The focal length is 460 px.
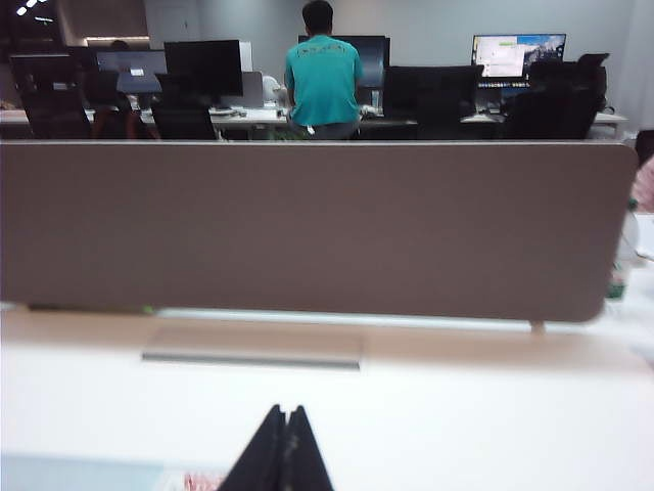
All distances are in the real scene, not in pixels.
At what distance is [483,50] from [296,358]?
4.222 meters

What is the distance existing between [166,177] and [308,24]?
2.808 metres

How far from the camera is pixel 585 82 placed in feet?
8.310

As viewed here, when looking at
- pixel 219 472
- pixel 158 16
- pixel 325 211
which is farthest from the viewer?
pixel 158 16

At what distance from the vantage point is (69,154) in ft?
2.568

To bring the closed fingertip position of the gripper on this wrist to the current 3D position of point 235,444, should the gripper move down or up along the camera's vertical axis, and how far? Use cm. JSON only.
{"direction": "down", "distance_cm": 22.6}

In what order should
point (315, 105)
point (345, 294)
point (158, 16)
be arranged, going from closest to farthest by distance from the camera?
point (345, 294), point (315, 105), point (158, 16)

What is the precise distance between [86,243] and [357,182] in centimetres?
50.9

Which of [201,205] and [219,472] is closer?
[219,472]

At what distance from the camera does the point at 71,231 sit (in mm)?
845

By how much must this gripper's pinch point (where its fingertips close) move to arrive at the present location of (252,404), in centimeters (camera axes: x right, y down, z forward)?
(-10.8, 19.7, 58.5)

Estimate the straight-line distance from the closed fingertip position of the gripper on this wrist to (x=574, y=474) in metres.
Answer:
0.606

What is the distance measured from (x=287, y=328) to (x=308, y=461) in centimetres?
80.2

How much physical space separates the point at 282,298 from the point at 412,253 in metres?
0.254

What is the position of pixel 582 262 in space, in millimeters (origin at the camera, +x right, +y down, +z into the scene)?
(417, 30, 779)

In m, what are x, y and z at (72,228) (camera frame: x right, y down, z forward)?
(-0.470, -0.028, 0.843)

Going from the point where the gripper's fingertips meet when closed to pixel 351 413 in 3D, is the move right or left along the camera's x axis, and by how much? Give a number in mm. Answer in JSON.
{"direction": "right", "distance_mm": 35}

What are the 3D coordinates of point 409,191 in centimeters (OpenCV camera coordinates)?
(12.4, -8.4, 75.1)

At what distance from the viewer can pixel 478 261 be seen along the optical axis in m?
0.794

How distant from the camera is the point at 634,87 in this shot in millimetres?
4362

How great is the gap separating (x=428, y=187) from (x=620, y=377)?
42.1cm

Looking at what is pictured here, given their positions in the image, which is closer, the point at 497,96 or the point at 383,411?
the point at 383,411

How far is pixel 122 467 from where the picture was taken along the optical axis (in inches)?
21.79

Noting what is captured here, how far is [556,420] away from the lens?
64.6 centimetres

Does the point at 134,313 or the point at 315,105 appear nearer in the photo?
the point at 134,313

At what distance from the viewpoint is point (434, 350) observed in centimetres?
80.1

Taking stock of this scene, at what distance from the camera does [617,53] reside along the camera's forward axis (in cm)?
441.6
